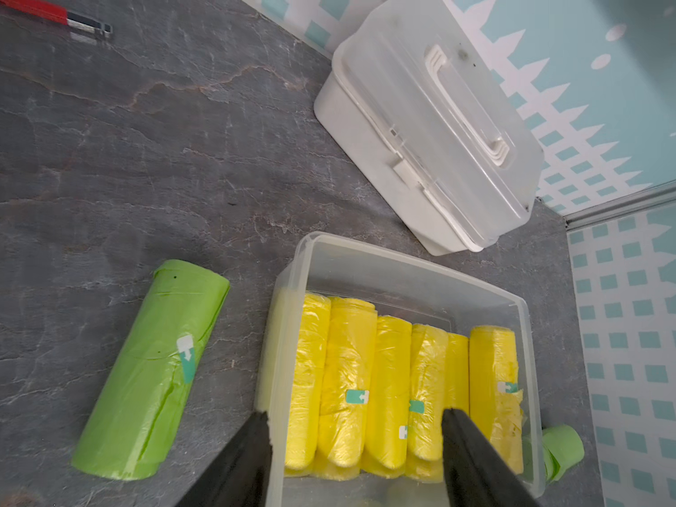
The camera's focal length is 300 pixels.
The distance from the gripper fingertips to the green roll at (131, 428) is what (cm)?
15.8 centimeters
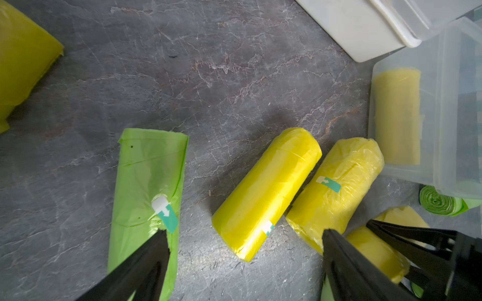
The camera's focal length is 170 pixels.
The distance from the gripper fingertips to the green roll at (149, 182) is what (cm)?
7.7 centimeters
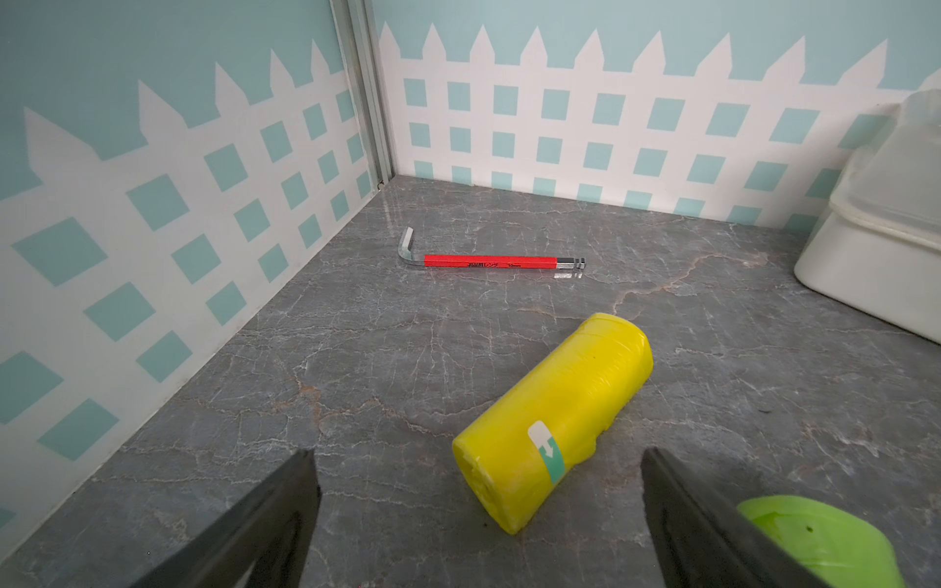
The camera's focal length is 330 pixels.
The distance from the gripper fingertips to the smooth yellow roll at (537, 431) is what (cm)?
7.5 centimeters
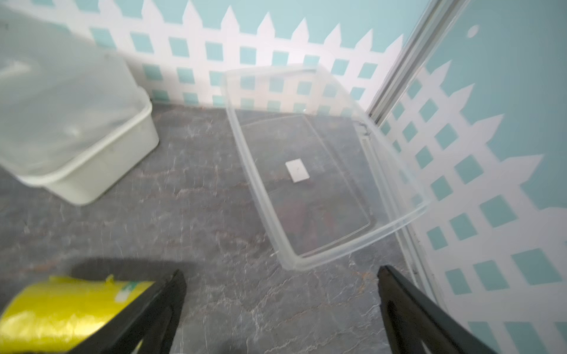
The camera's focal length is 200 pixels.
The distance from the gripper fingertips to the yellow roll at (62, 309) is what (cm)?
21.3 centimeters
